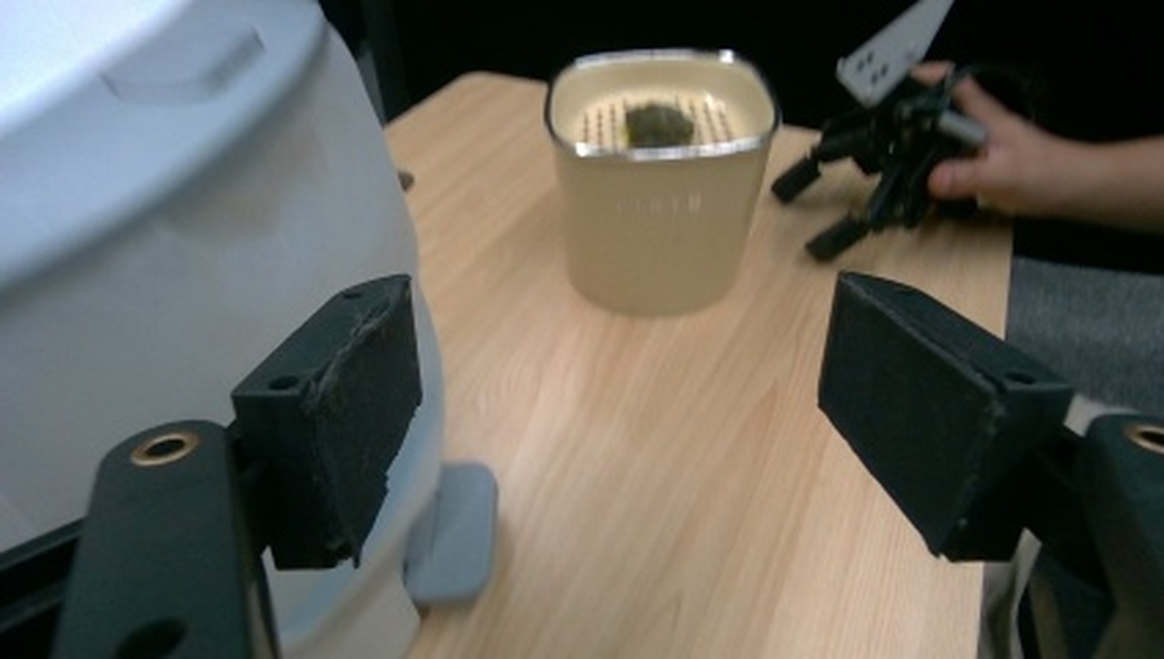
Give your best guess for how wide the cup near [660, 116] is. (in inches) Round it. Maybe 5 in.
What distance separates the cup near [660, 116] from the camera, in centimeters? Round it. About 40 cm from the camera.
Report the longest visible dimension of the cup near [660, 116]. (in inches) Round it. 7 in, roughly.
